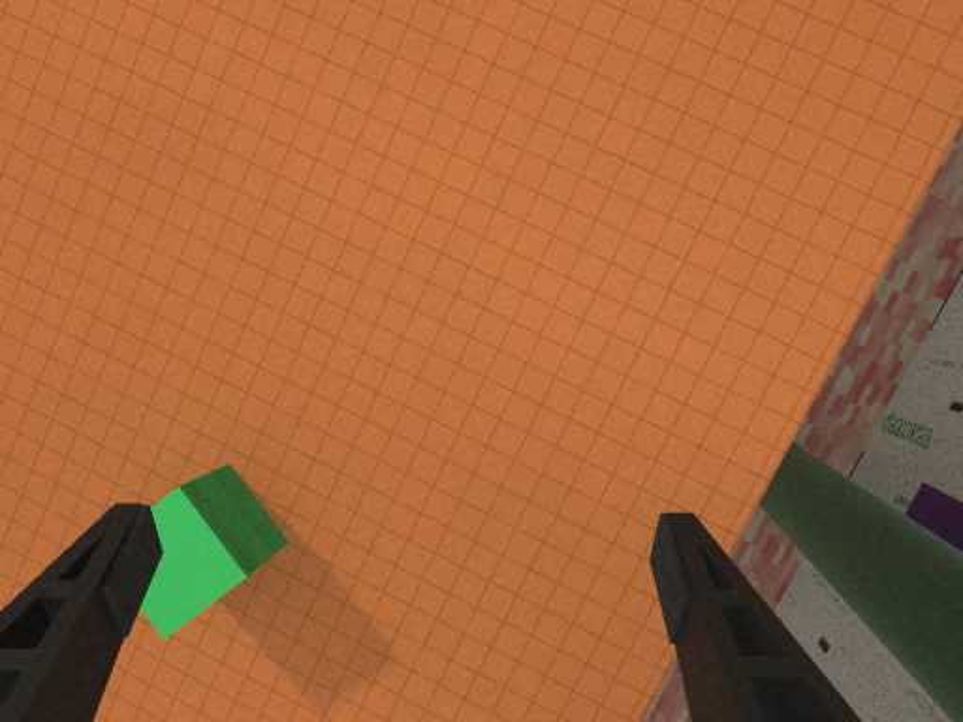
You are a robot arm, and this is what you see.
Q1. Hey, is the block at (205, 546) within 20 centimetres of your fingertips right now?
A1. yes

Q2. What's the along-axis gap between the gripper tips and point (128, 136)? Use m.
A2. 0.204

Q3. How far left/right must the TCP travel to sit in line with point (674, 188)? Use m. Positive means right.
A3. +0.083

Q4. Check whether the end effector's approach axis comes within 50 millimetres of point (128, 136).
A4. no

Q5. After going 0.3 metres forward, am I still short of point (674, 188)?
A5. no

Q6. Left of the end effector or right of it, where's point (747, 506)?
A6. right

